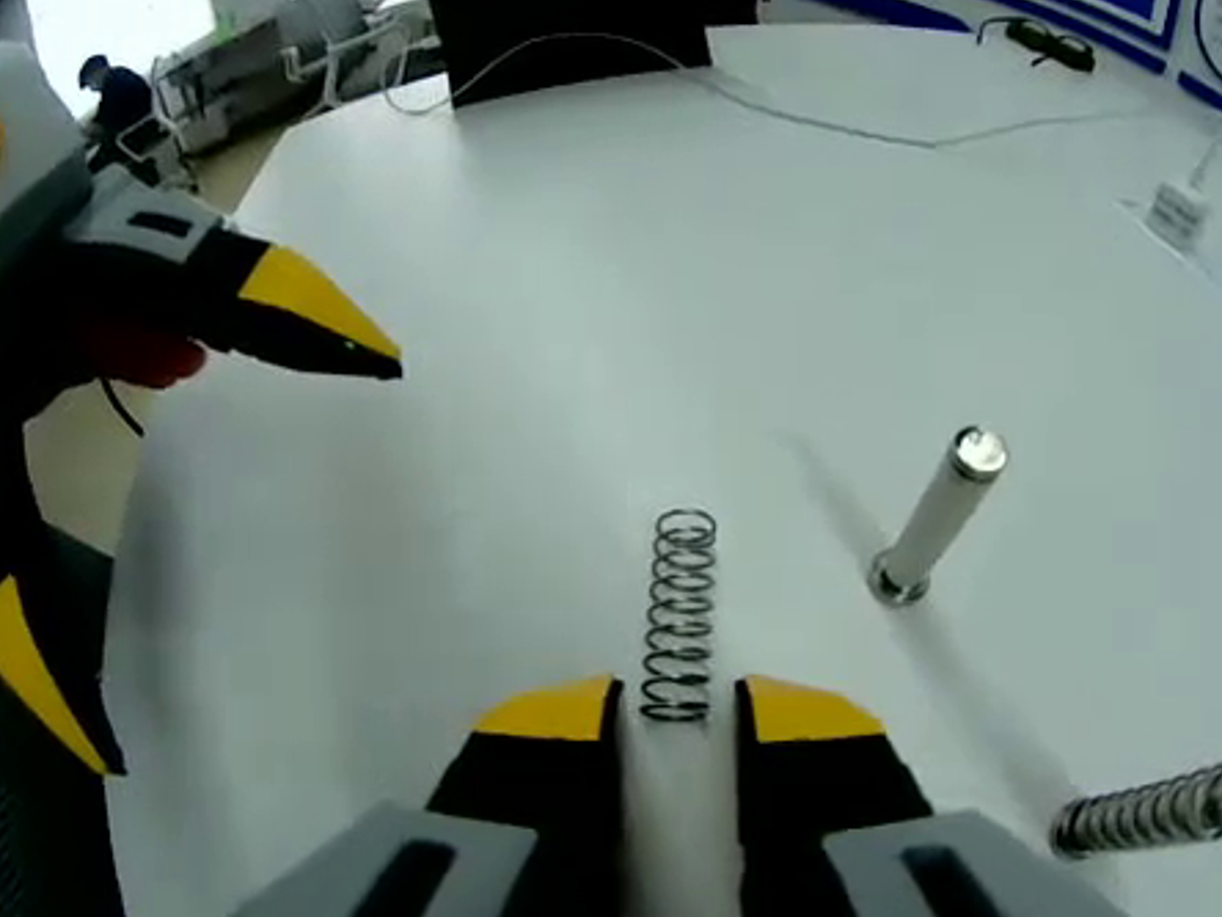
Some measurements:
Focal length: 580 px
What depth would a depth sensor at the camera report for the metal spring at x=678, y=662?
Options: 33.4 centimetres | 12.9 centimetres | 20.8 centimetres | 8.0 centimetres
12.9 centimetres
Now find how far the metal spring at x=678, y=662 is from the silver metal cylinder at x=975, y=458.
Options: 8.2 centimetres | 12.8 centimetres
8.2 centimetres
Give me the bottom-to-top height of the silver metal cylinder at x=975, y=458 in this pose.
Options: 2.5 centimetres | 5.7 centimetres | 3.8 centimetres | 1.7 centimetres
5.7 centimetres
